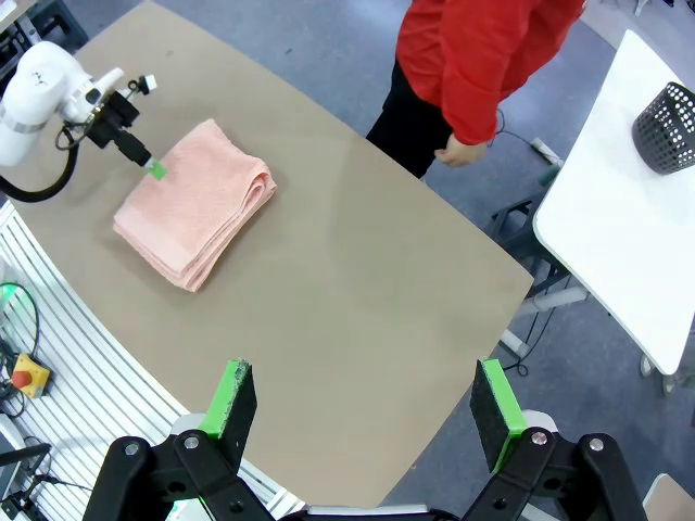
the camera and the point at column 349, row 157 more than 130 centimetres apart? (yes/no)
Answer: No.
Can you tell how far the point at column 63, row 330 is from the camera? No need to be exact.
Answer: Around 72 centimetres.
Distance of the point at column 237, row 23 from camera < 80 centimetres? (yes/no)
Answer: No.
What is the distance between the point at column 237, row 23 and the point at column 349, row 157, measured point to point? No need to be exact.
Answer: Around 172 centimetres.
